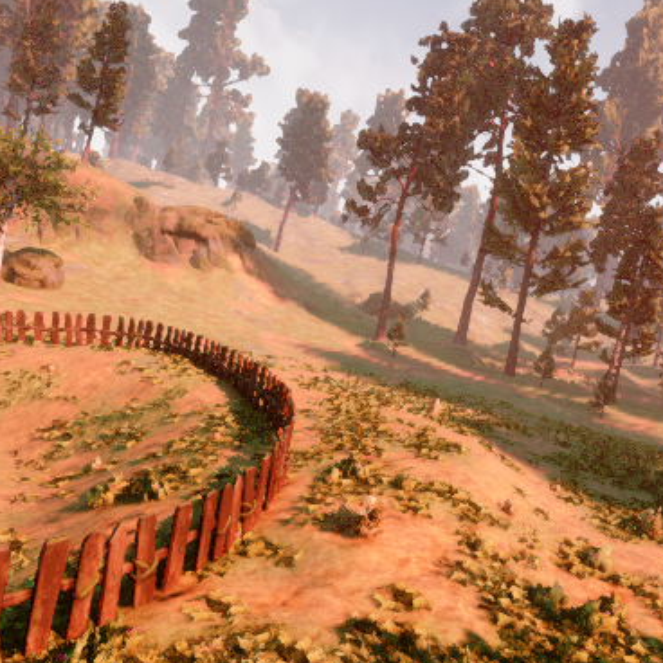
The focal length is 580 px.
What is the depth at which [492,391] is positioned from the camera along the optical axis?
42.8m

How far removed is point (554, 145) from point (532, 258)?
9.98 metres

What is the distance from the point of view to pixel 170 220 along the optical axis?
5964 centimetres

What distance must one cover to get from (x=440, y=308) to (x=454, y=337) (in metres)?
15.0

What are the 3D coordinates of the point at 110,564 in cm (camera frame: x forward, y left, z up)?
(771, 267, -292)

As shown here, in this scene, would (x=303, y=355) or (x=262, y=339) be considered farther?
(x=262, y=339)

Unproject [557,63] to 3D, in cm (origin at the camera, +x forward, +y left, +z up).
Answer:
(4801, -1981, 2329)

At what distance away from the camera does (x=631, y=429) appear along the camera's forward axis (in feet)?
125

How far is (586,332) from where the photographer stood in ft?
187

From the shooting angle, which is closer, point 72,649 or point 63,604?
point 72,649

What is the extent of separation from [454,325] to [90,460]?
58.3 meters

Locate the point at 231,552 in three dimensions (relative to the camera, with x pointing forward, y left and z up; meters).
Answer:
(9.87, 1.57, -3.66)

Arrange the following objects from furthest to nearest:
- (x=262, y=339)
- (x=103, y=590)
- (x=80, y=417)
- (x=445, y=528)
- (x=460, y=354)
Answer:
(x=460, y=354) → (x=262, y=339) → (x=80, y=417) → (x=445, y=528) → (x=103, y=590)

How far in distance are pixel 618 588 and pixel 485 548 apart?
3.06 metres

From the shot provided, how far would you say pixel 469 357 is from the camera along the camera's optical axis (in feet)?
184

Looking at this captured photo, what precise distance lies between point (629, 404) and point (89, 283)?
44.3 meters

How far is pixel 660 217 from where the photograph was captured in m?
43.3

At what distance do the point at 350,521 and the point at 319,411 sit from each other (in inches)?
309

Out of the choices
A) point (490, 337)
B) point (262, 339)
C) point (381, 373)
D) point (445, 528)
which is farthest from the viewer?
point (490, 337)

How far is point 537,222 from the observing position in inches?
1984

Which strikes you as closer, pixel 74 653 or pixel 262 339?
pixel 74 653

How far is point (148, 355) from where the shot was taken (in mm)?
22272

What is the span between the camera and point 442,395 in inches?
1402
